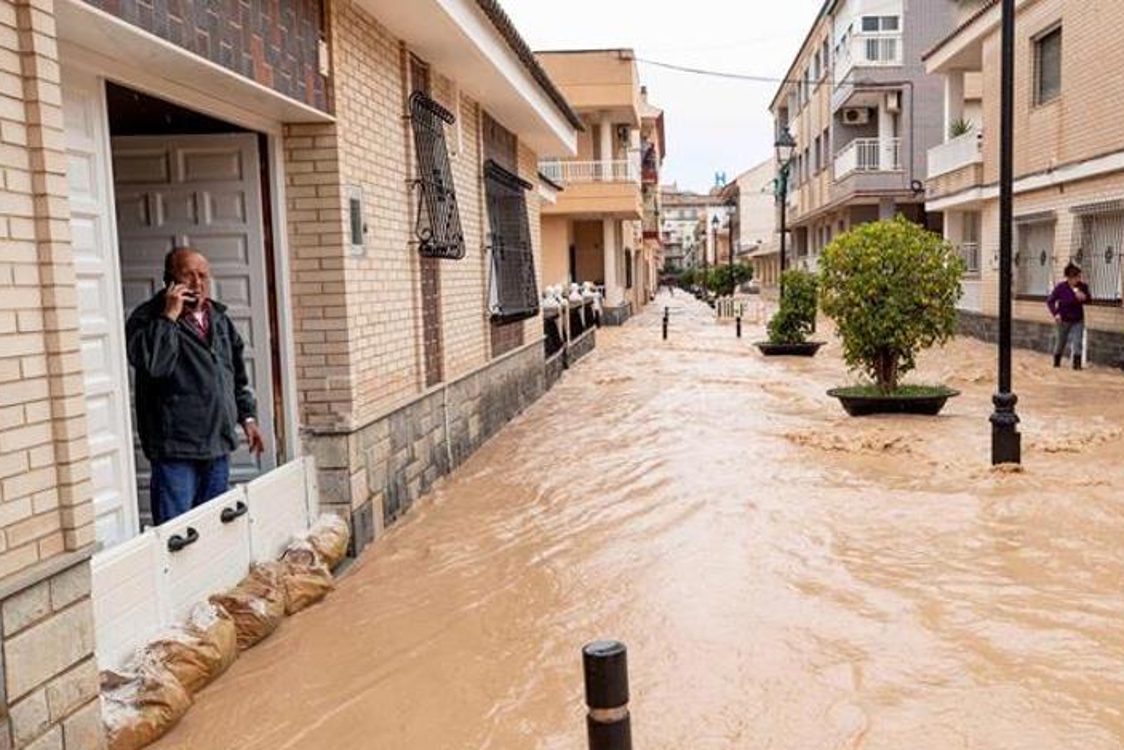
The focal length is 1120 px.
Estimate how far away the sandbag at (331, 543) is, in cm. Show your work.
Opposite edges: (330, 512), (330, 568)
Actual span ≈ 30.0 cm
Apparent span = 568 − 512 = 56 px
Distance from the camera = focal length × actual span / apparent span = 1120 × 30.0 / 56 = 600.0 cm
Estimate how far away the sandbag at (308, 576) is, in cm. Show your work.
Opposite edges: (299, 539), (299, 612)
Actual span ≈ 36.7 cm
Apparent span = 612 − 539 = 73 px
Distance from the camera = focal length × actual span / apparent span = 1120 × 36.7 / 73 = 563.1 cm
